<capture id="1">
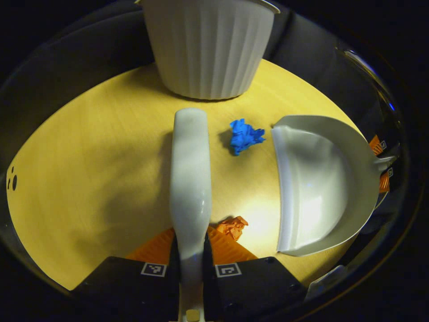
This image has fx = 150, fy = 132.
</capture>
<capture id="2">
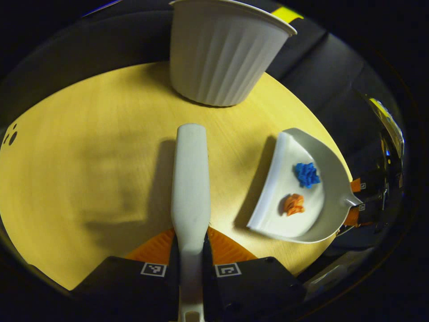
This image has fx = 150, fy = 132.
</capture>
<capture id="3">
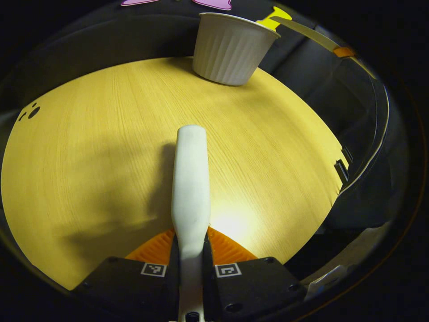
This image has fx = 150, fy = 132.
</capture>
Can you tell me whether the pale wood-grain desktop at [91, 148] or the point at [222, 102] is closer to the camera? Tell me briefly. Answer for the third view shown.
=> The pale wood-grain desktop at [91, 148] is closest.
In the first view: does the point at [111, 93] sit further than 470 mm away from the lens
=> no
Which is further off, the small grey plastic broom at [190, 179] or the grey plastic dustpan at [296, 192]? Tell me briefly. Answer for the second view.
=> I think the grey plastic dustpan.
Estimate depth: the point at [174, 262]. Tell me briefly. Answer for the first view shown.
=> 76 mm.
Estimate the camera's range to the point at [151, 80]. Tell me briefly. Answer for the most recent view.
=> It's 275 mm away.
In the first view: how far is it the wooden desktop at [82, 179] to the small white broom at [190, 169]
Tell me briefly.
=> The distance is about 162 mm.
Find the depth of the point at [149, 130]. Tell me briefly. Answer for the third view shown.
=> Depth: 206 mm.
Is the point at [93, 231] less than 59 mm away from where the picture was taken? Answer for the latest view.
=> no
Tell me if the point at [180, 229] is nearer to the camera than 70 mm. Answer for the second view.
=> no
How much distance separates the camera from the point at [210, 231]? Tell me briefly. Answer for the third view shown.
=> Close to 122 mm.
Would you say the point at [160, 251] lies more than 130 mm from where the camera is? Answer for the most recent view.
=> no
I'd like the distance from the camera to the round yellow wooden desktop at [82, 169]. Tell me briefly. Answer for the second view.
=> Maybe 138 mm.
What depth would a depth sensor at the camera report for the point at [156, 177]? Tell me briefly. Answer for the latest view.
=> It's about 175 mm away.
